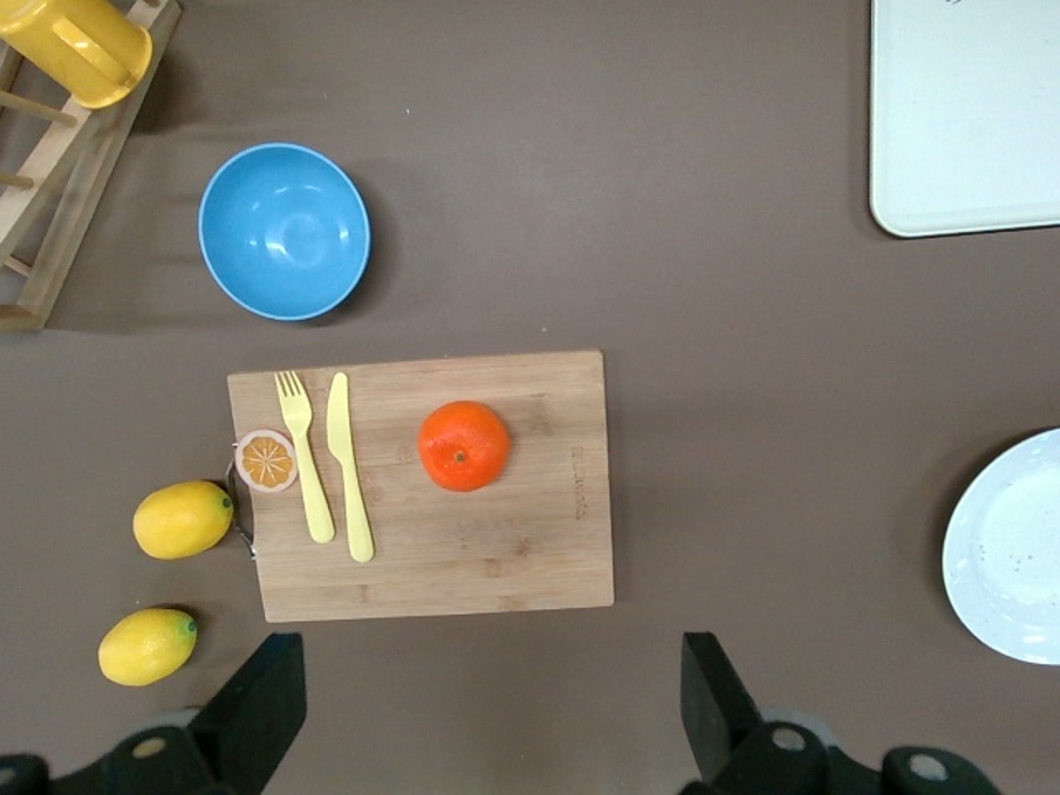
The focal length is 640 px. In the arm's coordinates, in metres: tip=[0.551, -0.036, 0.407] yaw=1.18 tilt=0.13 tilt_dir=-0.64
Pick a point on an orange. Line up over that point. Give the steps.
Orange: pixel (466, 443)
Going straight down, the gripper lands at: (537, 378)
Gap right in the picture ≈ -0.056 m
Gap up in the picture ≈ -0.042 m
Picture right, in the arm's axes = (cos(yaw), sin(yaw)) = (cos(1.18), sin(1.18)) = (0.381, 0.925)
Picture up, in the arm's axes = (-sin(yaw), cos(yaw)) = (-0.925, 0.381)
Move = gap right * picture right + gap up * picture up = -0.056 * (0.381, 0.925) + (-0.042) * (-0.925, 0.381) = (0.018, -0.068) m
New position = tip + move = (0.551, -0.036) + (0.018, -0.068) = (0.569, -0.104) m
Length of the move = sqrt(0.018^2 + (-0.068)^2) = 0.070 m
Already lined up (within 0.02 m)? 0.070 >= 0.02, so no
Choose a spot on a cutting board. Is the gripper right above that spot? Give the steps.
Cutting board: pixel (520, 542)
Going straight down, the gripper lands at: (537, 378)
Gap right in the picture ≈ -0.018 m
Gap up in the picture ≈ -0.151 m
Picture right, in the arm's axes = (cos(yaw), sin(yaw)) = (cos(1.18), sin(1.18)) = (0.381, 0.925)
Picture up, in the arm's axes = (-sin(yaw), cos(yaw)) = (-0.925, 0.381)
Move = gap right * picture right + gap up * picture up = -0.018 * (0.381, 0.925) + (-0.151) * (-0.925, 0.381) = (0.133, -0.074) m
New position = tip + move = (0.551, -0.036) + (0.133, -0.074) = (0.684, -0.110) m
Length of the move = sqrt(0.133^2 + (-0.074)^2) = 0.152 m
Lined up (within 0.02 m)? 0.152 >= 0.02, so no
